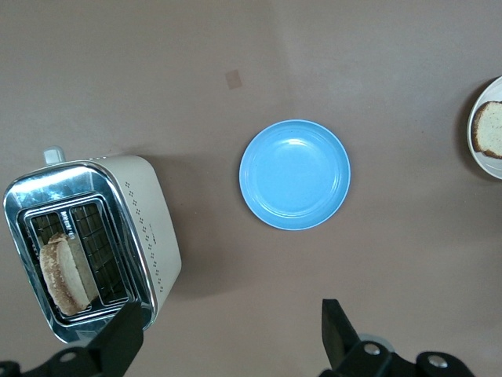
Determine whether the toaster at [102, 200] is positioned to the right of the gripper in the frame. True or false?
false
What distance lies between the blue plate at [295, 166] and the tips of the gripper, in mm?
414
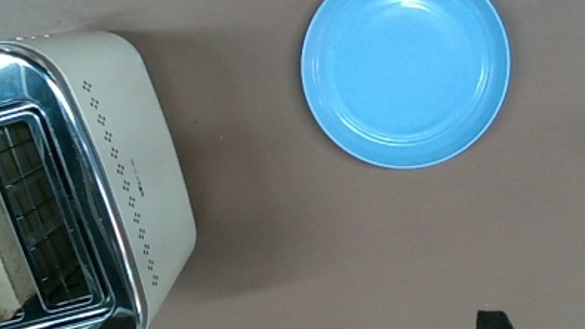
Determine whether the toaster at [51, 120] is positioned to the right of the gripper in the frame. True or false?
false
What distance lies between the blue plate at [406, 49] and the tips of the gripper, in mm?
417
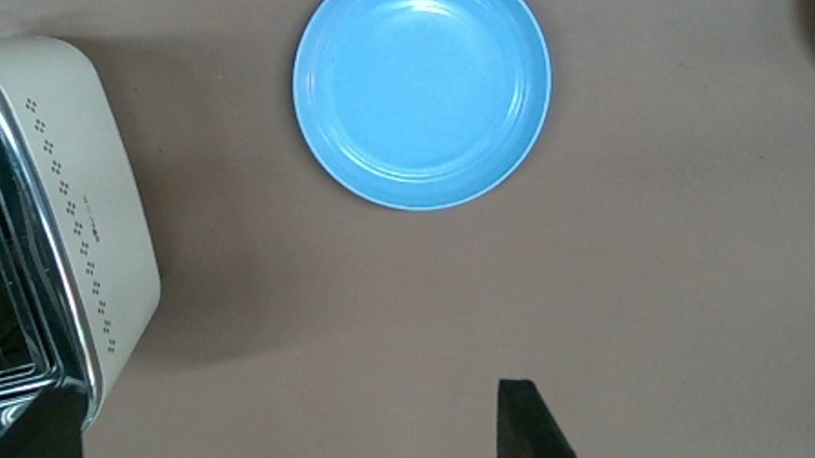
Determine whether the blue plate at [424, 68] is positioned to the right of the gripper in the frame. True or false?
true
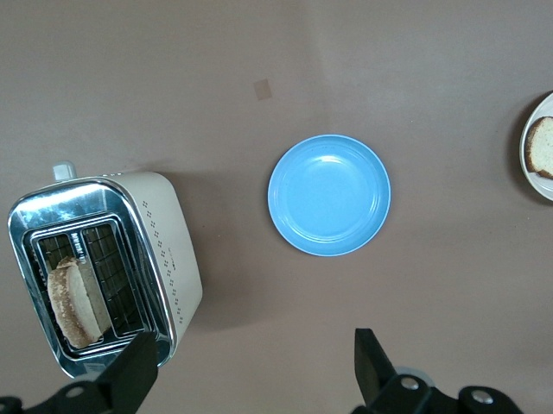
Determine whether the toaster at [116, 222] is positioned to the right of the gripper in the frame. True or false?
false
